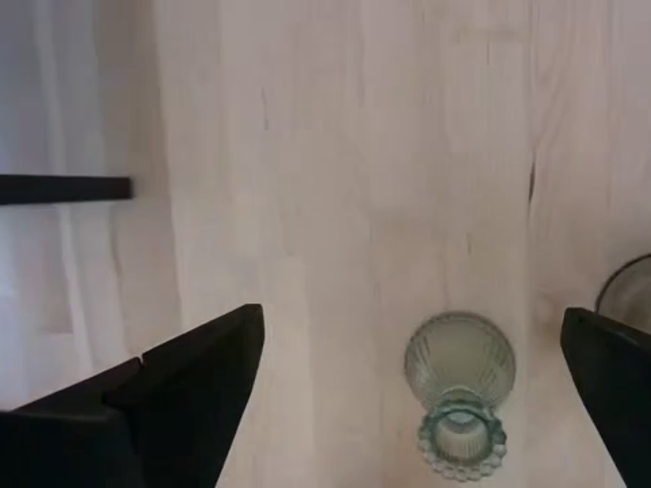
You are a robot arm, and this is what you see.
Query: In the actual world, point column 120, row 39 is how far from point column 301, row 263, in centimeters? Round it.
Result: 20 centimeters
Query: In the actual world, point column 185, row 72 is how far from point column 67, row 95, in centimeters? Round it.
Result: 9 centimeters
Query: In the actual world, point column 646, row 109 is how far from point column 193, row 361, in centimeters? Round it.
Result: 27 centimeters
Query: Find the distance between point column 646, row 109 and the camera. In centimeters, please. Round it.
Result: 23 centimeters
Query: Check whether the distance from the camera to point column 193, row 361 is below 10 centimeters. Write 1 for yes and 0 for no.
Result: 1
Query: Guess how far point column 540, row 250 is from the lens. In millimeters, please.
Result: 252 millimeters
